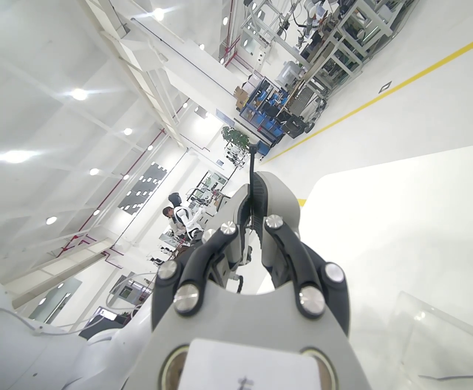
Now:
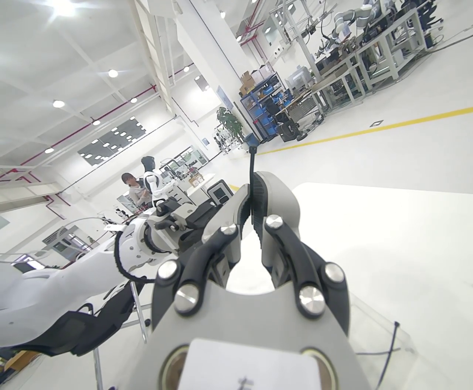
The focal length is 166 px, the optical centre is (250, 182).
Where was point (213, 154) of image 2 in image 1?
[230, 172]
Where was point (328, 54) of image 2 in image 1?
[310, 40]
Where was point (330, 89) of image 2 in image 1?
[324, 72]
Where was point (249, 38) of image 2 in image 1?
[231, 57]
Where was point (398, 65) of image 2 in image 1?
[387, 20]
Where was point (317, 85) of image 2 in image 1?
[309, 73]
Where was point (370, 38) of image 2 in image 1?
[347, 8]
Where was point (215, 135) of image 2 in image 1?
[227, 153]
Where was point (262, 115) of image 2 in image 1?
[264, 121]
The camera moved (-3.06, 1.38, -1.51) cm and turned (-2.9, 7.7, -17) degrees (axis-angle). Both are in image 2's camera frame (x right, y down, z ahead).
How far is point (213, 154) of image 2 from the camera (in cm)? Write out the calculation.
Same point in image 1: (230, 172)
Lens distortion: small
Without the rotation = (230, 172) rotated by (2.9, -7.7, 17) degrees = (212, 154)
Parallax in x = 212 - 213 = -1 px, too small to triangulate
Estimated depth ≈ 666.2 cm
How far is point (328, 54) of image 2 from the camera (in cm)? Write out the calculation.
Same point in image 1: (310, 40)
Lens distortion: small
Without the rotation = (310, 40) rotated by (2.9, -7.7, 17) degrees = (327, 54)
Parallax in x = 327 - 328 = -1 px, too small to triangulate
Estimated depth ≈ 371.4 cm
